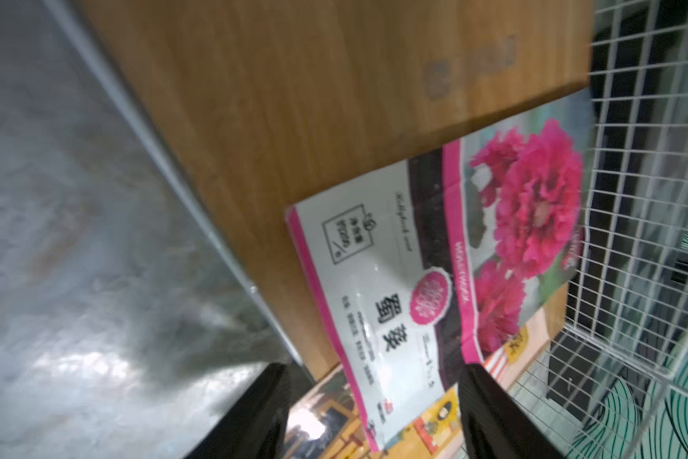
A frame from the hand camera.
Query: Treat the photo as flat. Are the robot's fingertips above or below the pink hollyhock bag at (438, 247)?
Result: below
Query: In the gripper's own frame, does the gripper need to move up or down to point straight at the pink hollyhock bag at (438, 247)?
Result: up
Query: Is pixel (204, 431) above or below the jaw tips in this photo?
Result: below
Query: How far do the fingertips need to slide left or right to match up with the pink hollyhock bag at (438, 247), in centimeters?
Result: 2.9 to the right
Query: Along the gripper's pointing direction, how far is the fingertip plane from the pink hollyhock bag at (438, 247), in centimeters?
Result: 4.2
